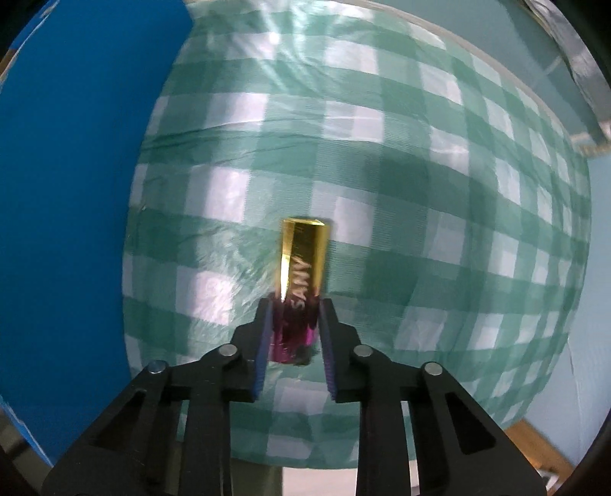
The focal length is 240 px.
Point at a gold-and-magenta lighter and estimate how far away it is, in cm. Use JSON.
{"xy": [304, 242], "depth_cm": 11.3}
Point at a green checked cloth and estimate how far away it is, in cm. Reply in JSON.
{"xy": [450, 185], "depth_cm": 12.1}
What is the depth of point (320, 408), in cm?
13.0
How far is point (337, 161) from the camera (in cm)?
12.1
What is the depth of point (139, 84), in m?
0.092
